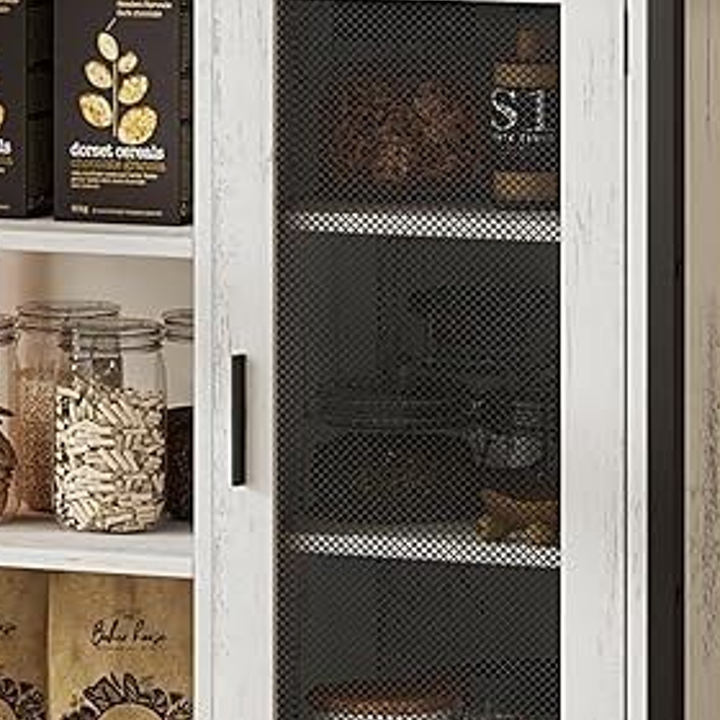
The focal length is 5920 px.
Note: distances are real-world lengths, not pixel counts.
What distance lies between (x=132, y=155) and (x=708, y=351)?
578 mm

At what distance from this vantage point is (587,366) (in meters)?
5.34

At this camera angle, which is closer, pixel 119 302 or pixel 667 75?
pixel 667 75

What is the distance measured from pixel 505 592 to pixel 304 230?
382 mm

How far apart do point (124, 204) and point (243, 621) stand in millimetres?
413

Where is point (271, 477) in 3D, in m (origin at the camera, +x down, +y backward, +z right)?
(0.11, -5.49, -0.08)

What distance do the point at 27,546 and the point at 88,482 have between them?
87mm

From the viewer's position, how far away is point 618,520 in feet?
17.5

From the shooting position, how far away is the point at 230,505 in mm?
5507

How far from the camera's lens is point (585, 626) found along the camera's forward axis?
537 centimetres

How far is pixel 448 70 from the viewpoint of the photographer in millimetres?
5367

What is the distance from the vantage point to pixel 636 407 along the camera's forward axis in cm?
531

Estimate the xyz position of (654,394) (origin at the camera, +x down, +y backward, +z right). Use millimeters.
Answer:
(31, -5292, 263)

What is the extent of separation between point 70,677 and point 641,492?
0.71 m

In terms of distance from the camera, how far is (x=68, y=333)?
5740 millimetres

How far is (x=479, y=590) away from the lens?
5.43 meters

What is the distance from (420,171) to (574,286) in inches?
7.6

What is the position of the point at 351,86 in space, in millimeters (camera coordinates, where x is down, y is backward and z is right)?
(-251, -5417, -8)

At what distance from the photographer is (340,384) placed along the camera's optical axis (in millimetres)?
5464
